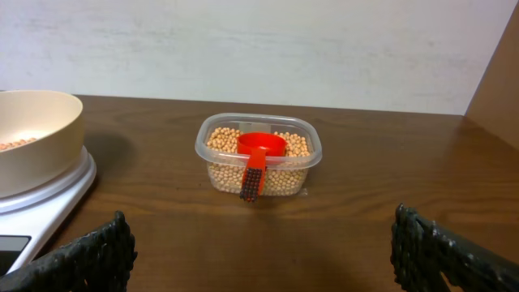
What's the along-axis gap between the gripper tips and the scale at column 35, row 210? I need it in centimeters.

Approximately 15.2 centimeters.

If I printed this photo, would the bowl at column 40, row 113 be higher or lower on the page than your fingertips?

In the photo, the bowl at column 40, row 113 appears higher than the fingertips.

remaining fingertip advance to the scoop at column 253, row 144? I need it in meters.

Close to 0.248 meters.

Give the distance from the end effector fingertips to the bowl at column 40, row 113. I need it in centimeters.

I estimate 39.1 centimeters.

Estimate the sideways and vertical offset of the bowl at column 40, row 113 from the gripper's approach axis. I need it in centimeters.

Move the gripper 29.0 centimeters left and 3.5 centimeters down.

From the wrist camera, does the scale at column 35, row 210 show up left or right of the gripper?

Left, no doubt.

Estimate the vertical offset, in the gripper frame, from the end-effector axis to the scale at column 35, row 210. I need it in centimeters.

You'd move 11.0 centimeters down.

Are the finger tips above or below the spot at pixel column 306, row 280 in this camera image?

The finger tips appear above the spot at pixel column 306, row 280 in the camera image.

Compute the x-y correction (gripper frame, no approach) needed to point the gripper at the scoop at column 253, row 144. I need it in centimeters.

Go 0.7 centimeters left and 7.5 centimeters down.

